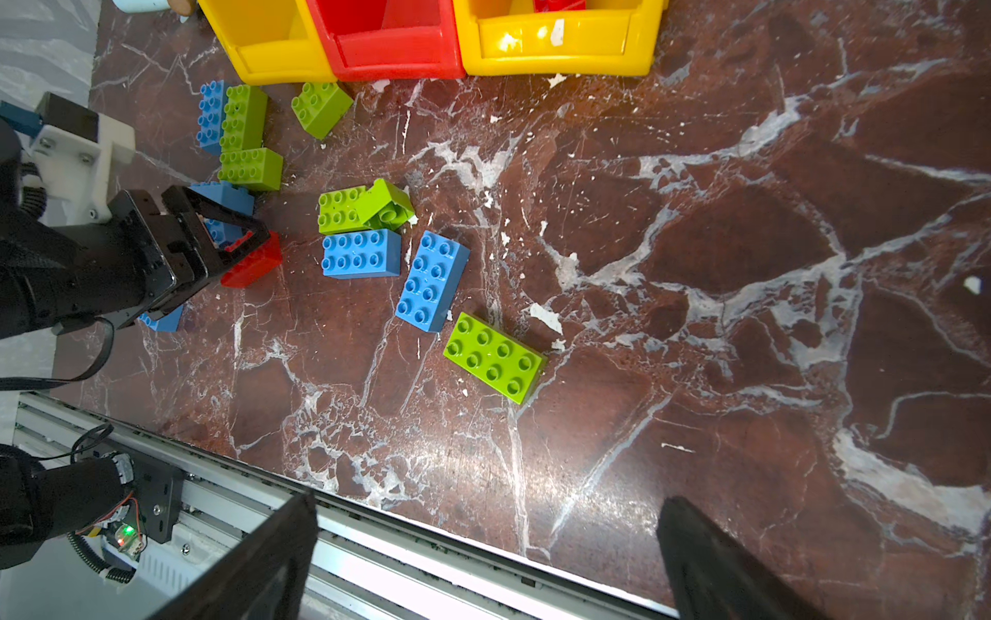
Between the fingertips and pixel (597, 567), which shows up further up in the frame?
The fingertips.

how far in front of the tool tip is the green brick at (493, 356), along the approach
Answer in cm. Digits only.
13.1

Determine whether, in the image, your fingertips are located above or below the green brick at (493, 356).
Below.

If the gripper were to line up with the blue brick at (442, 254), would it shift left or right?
left

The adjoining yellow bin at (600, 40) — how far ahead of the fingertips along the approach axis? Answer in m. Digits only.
0.181

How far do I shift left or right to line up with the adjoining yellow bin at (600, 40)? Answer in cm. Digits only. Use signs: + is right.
+7.0

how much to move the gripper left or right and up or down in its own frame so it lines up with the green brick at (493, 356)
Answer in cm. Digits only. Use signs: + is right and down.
[+0.9, +4.0]

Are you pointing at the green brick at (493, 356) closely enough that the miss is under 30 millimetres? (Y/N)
N.

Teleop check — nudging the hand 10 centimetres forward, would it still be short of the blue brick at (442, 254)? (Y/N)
Y.

